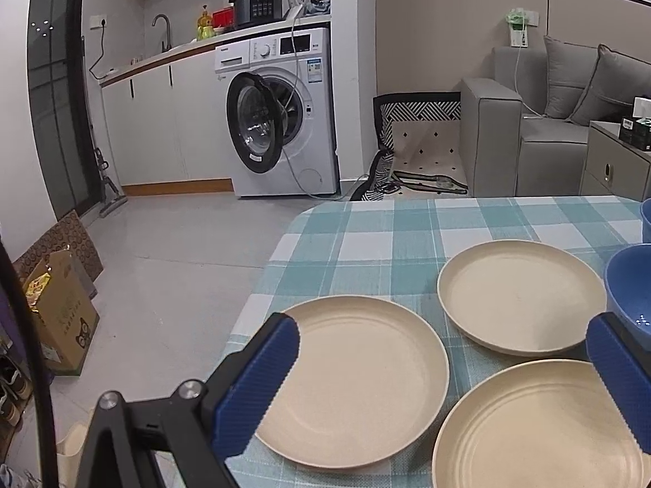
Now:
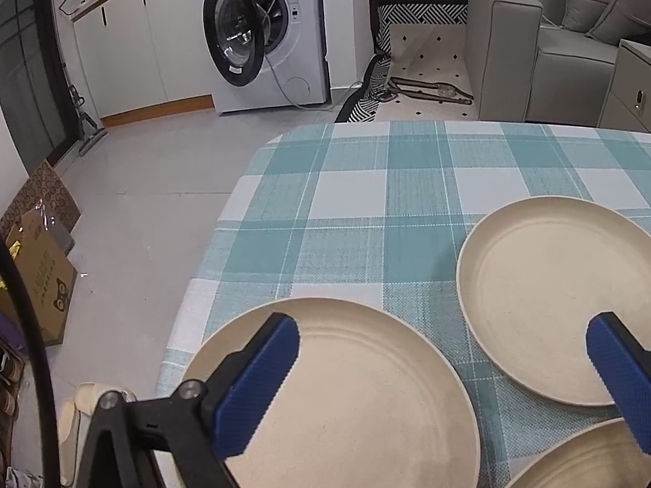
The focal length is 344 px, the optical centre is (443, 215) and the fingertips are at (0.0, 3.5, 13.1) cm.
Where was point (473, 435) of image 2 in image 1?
[446, 381]
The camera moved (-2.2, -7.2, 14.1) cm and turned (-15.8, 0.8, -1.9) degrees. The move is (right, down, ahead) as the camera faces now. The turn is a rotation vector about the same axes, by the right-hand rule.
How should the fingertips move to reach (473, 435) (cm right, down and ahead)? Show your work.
In image 1: (446, 381)
Lens distortion: too large to triangulate
Estimated depth ≈ 16.1 cm
Right of the camera ≈ 1.7 cm
Down from the camera ≈ 12.1 cm
From the fingertips = (right, down, depth) - fingertips = (1.7, 12.1, 16.1) - (0.0, 3.5, 13.1) = (1.7, 8.6, 3.0) cm
Would closing now pinch that exact spot? no
